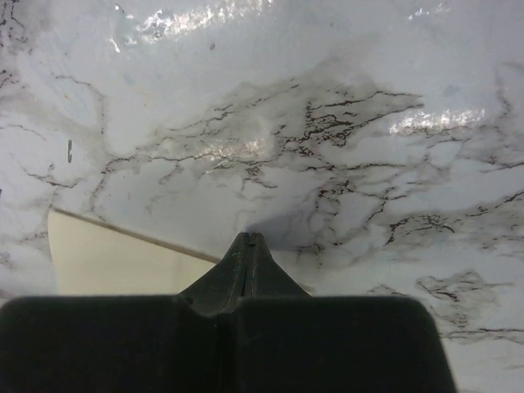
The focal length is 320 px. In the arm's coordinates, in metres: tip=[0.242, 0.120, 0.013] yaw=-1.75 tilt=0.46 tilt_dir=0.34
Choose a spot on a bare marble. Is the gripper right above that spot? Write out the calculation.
Bare marble: pixel (252, 205)
Spot straight below the gripper: (252, 237)
Offset right in the image ≈ 0.000 m
Offset up in the image ≈ 0.017 m
Image right, in the arm's axes = (cos(yaw), sin(yaw)) = (cos(-1.75), sin(-1.75)) = (-0.178, -0.984)
Image up, in the arm's axes = (-sin(yaw), cos(yaw)) = (0.984, -0.178)
Move = offset right · image right + offset up · image up = 0.000 · (-0.178, -0.984) + 0.017 · (0.984, -0.178) = (0.017, -0.003) m
Goal = tip + move = (0.242, 0.120) + (0.017, -0.003) = (0.259, 0.117) m
Distance to move = √(0.017² + (-0.003)²) = 0.017 m
Lined up (within 0.02 m)? 0.017 < 0.02, so yes
